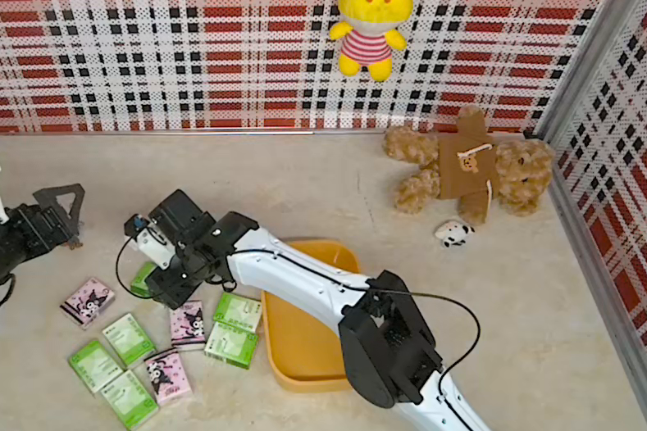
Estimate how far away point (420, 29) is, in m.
1.11
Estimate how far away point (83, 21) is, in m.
1.08
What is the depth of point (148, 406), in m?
0.86
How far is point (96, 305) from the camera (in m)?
0.97
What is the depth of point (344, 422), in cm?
87.5
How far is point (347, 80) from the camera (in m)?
1.21
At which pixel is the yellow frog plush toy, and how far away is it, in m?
(375, 2), 0.936 m
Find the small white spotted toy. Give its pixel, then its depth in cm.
(450, 233), 106.1 cm
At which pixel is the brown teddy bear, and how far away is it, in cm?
(467, 165), 108.7 cm
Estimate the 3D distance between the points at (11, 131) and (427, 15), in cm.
86.6
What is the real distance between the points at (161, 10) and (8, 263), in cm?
56.8
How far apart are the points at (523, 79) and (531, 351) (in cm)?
54.1
